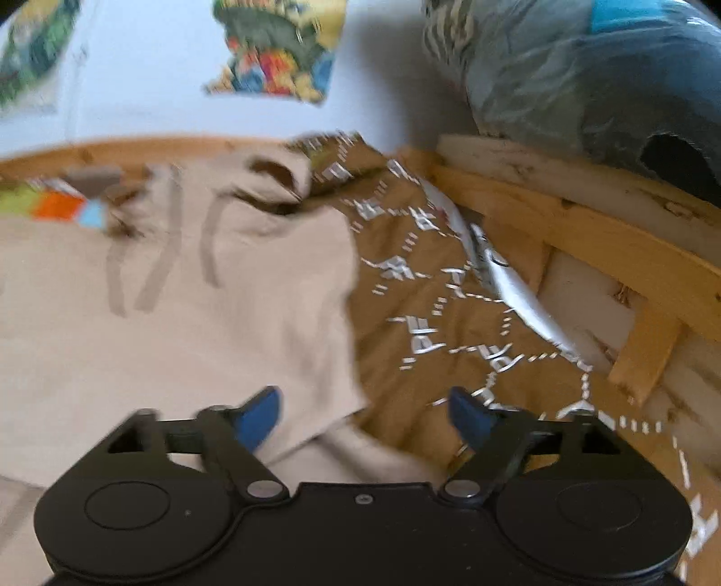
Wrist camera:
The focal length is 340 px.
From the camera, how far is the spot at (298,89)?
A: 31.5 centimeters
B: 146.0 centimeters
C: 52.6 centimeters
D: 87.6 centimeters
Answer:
C
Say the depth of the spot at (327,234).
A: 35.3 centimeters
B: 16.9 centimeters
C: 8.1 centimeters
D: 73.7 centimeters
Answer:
A
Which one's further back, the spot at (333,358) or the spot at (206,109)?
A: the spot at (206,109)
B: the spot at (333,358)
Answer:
A
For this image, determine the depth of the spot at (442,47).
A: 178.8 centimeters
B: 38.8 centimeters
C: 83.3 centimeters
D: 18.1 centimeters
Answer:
B
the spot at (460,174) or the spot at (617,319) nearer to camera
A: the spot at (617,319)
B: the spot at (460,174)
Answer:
A
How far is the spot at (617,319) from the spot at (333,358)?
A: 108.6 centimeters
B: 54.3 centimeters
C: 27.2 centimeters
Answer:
C
